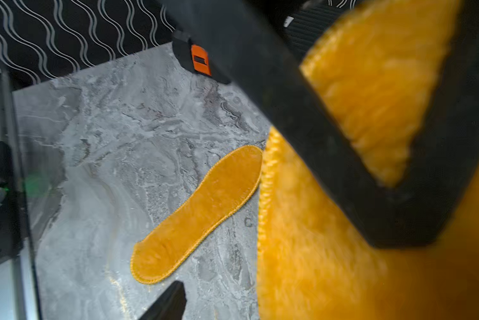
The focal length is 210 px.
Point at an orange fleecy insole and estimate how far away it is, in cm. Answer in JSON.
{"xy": [227, 187], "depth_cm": 32.2}
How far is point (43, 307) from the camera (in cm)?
24.5
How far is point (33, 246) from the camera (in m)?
0.277
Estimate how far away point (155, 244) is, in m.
0.278
